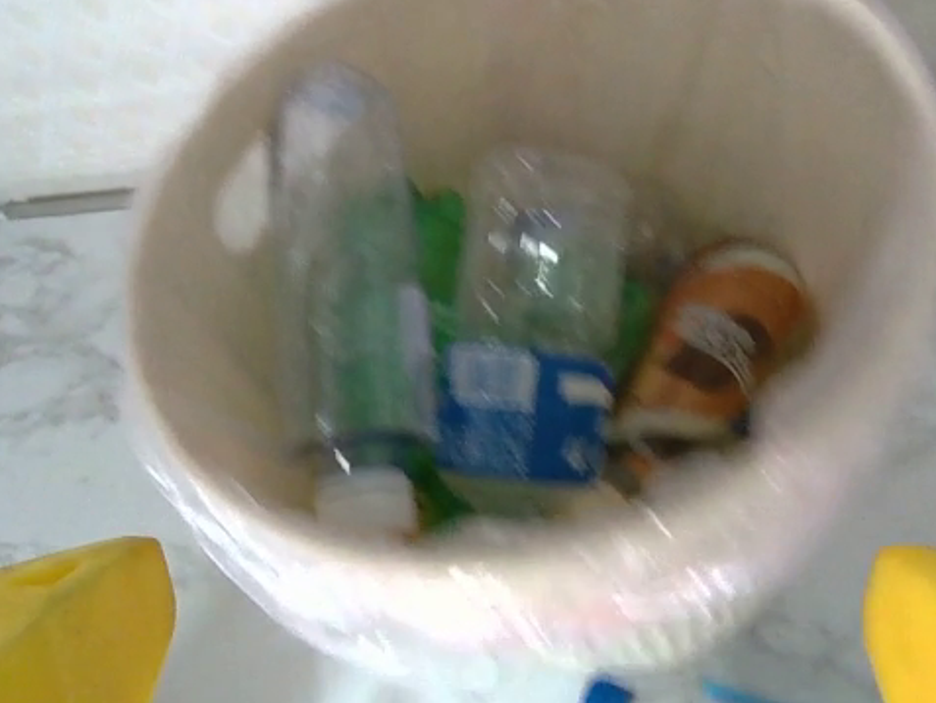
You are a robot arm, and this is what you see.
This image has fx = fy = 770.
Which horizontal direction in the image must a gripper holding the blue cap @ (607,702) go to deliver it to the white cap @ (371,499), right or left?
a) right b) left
b
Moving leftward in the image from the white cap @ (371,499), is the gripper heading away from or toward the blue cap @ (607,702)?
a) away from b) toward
a
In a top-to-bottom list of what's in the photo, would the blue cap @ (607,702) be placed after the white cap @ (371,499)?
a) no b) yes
b
